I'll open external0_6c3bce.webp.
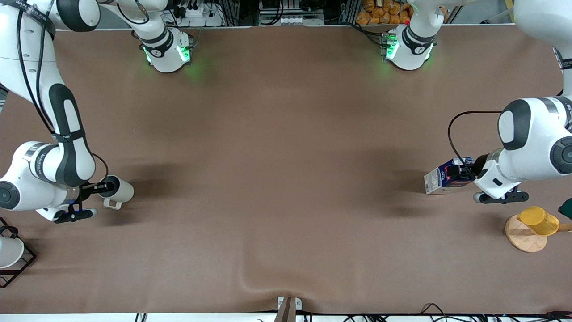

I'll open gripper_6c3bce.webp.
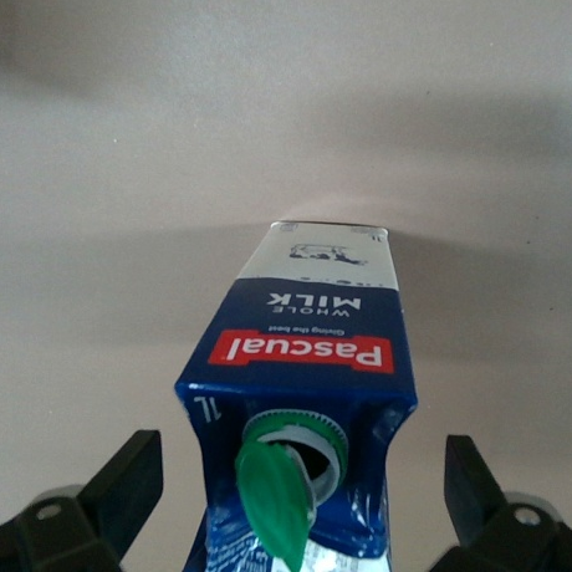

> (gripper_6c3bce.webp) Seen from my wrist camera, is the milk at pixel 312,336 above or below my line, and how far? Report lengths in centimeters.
up 4.2
